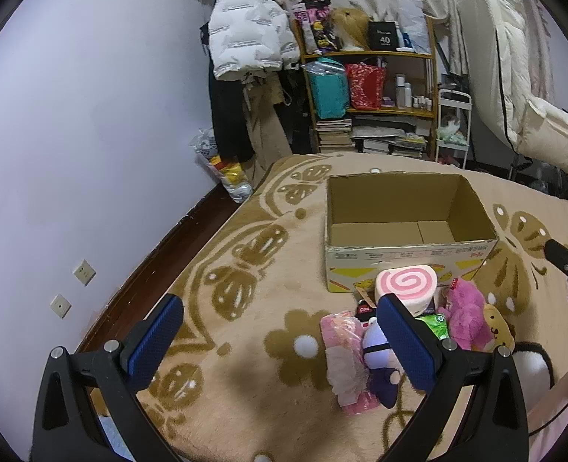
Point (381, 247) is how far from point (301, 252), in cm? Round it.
18 centimeters
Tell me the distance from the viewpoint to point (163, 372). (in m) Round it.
0.27 meters
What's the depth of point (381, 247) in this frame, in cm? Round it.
24 centimeters
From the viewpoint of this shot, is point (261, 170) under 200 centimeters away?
yes
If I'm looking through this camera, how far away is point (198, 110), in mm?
1118 millimeters
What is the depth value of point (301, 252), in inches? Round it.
16 inches
